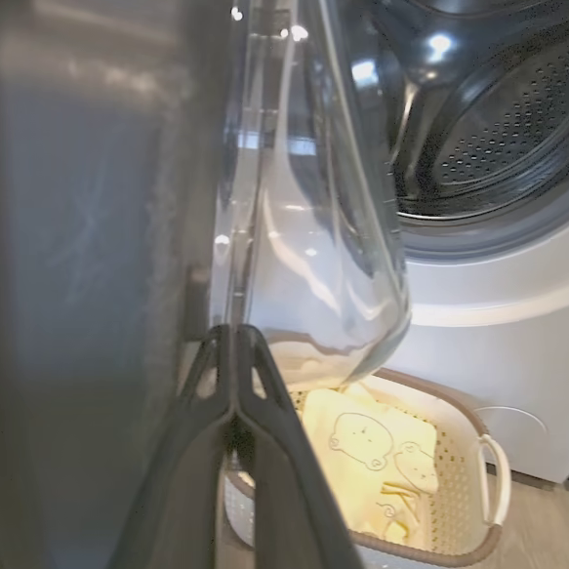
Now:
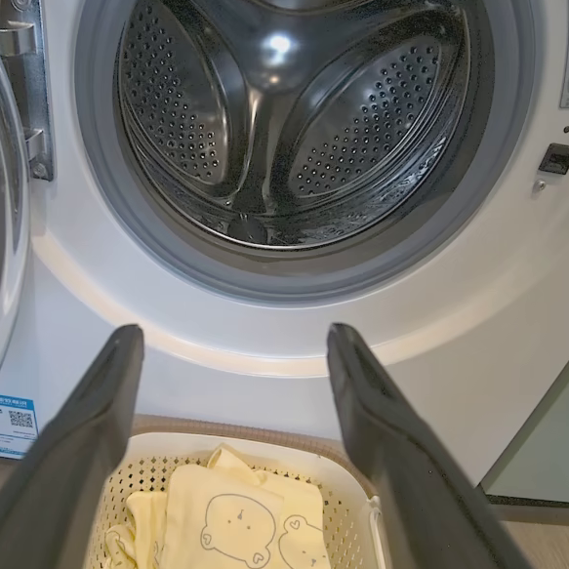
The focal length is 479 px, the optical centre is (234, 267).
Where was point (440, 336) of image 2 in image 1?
[563, 301]
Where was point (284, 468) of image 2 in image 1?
[404, 406]
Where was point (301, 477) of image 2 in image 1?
[418, 416]
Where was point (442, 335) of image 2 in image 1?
[565, 301]
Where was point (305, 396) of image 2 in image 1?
[432, 343]
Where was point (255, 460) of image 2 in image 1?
[380, 395]
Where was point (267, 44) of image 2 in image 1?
[428, 43]
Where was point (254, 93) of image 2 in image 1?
[411, 86]
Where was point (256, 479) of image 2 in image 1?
[379, 408]
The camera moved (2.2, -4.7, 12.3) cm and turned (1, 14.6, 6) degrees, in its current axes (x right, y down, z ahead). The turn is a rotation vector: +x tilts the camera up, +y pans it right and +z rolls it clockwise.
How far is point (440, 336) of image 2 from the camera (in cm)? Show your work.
Same point in image 1: (563, 301)
Lens distortion: too large to triangulate
Depth ≈ 43.1 cm
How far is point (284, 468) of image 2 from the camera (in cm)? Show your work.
Same point in image 1: (404, 406)
Lens distortion: small
Corrected for the turn = (404, 406) rotated by (-1, -14.6, -6) degrees = (289, 395)
Parallax in y = 395 - 468 = -73 px
Pixels from centre = 395 - 267 = 128 px
Depth = (focal length · move down - pixels from centre · move ahead) / parallax = (479 · (-4.7) - 128 · 12.3) / (-73) = (-2251.3 - 1574.4) / (-73) = -3825.7 / (-73) = 52.4 cm
